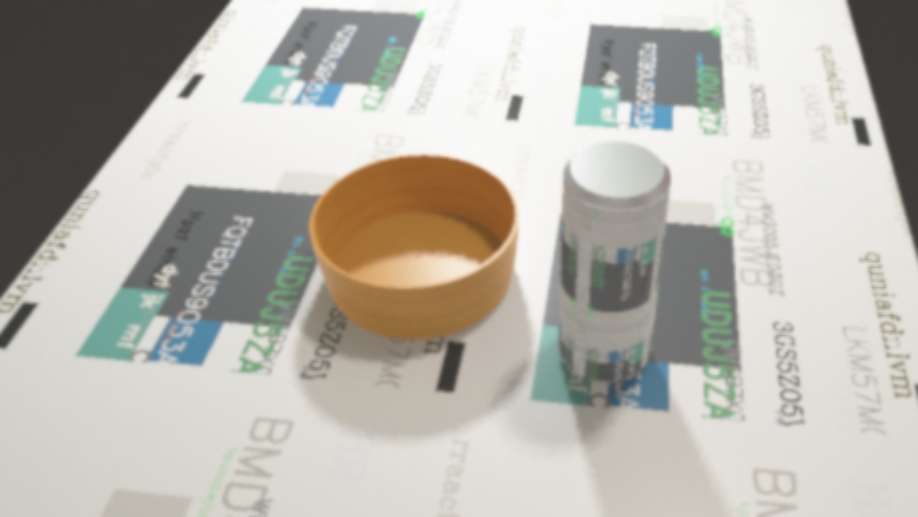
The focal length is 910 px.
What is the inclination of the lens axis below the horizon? 43 deg
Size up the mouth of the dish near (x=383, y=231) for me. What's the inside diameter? 12.1cm
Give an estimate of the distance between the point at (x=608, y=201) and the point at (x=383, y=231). 22.5cm
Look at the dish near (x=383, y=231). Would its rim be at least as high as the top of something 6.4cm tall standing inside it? nope
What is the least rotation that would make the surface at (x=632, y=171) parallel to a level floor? 0 deg
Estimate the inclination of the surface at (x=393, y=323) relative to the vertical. 8 deg
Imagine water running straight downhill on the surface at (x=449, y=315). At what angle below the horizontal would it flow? 83 deg
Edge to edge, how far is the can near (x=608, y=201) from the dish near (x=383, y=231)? 4.1cm
